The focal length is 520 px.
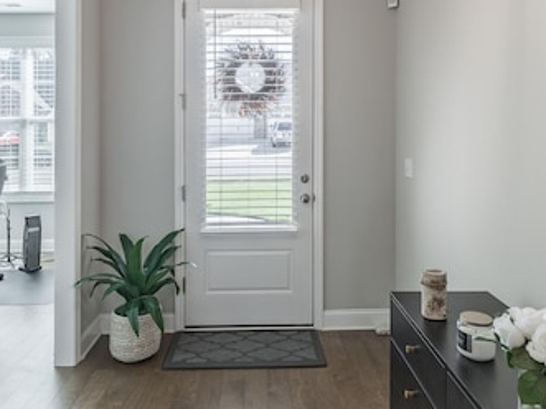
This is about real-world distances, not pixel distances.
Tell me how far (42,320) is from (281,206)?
6.54ft

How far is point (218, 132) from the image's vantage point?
352cm

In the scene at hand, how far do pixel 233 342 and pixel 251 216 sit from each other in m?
0.83

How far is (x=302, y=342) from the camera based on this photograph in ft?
11.5

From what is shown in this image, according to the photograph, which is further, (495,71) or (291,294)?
(291,294)

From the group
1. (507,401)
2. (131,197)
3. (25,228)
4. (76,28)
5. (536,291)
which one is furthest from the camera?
(25,228)

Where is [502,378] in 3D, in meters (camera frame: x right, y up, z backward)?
(0.58, -0.44, -1.38)

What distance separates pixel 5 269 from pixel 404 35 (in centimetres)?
446

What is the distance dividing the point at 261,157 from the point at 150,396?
1.62 m

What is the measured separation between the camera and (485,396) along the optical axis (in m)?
1.29

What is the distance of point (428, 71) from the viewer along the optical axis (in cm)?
291

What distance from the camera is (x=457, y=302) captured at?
1.94 m

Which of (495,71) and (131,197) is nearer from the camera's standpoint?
(495,71)

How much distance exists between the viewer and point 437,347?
5.15 ft

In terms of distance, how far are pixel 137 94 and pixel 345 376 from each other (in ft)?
7.29

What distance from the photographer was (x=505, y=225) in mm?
2064

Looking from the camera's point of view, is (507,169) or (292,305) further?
(292,305)

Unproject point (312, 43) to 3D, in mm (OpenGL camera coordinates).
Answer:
(272, 1112, -3479)

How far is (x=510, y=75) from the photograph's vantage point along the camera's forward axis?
198 centimetres

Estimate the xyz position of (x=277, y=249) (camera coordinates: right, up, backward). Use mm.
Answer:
(32, -308, -3668)

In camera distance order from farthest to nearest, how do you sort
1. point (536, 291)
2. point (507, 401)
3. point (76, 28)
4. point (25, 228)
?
point (25, 228), point (76, 28), point (536, 291), point (507, 401)

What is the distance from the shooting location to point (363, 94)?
11.6 ft

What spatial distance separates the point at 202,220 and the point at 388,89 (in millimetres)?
1583
